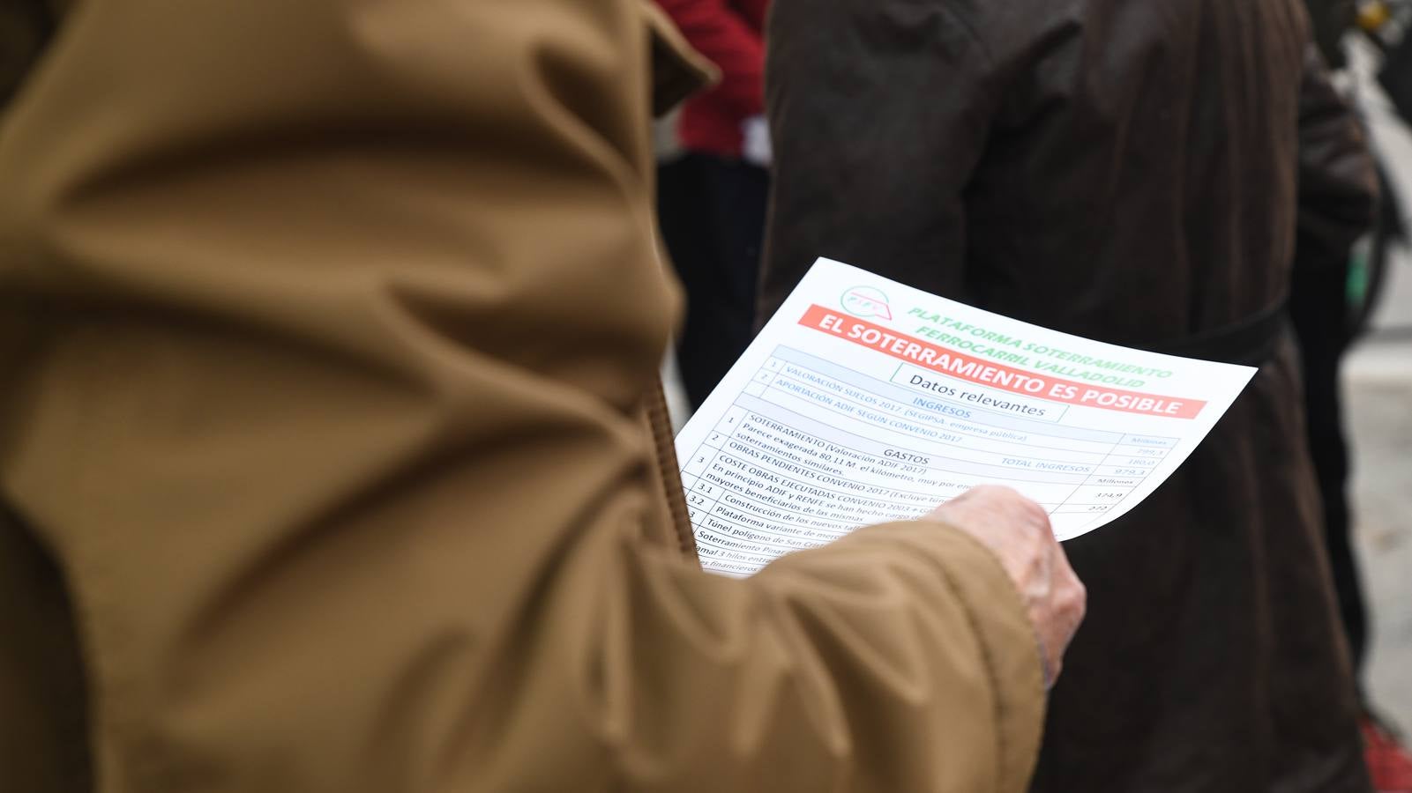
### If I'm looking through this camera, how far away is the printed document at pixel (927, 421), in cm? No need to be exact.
82

